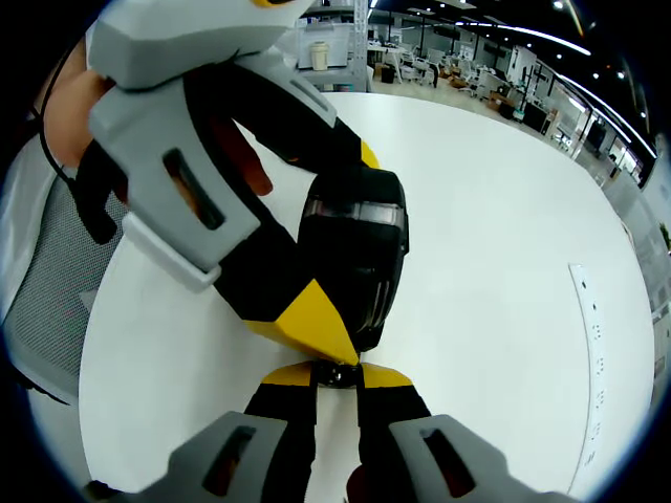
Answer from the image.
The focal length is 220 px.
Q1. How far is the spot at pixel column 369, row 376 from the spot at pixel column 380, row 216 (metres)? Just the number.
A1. 0.070

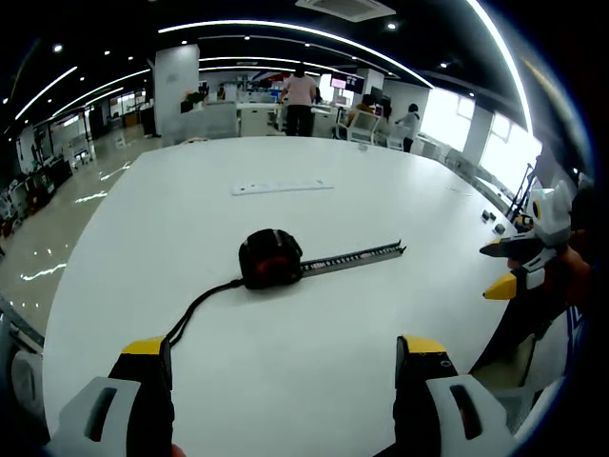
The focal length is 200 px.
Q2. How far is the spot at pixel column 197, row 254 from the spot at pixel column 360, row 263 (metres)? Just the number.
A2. 0.292

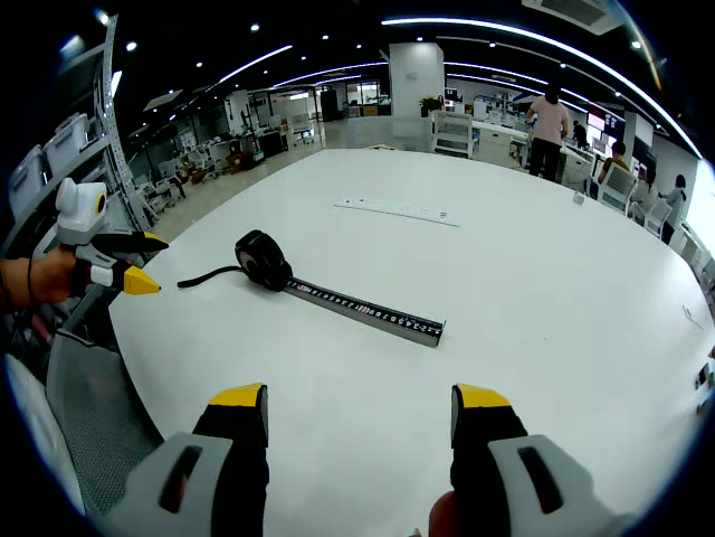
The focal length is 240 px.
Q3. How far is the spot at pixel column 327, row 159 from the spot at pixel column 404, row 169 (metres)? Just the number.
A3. 0.378

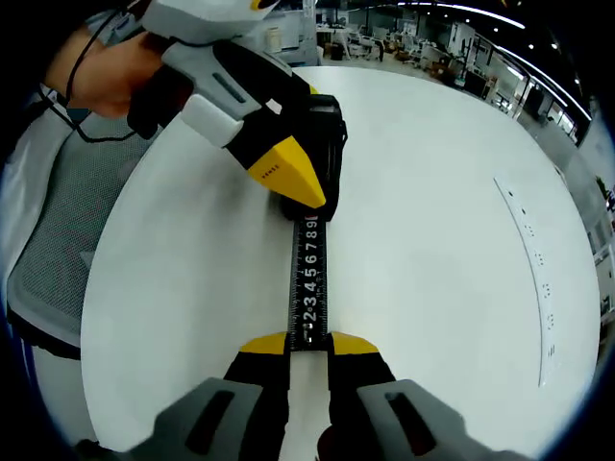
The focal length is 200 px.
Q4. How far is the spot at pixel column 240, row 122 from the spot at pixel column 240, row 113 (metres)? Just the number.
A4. 0.005

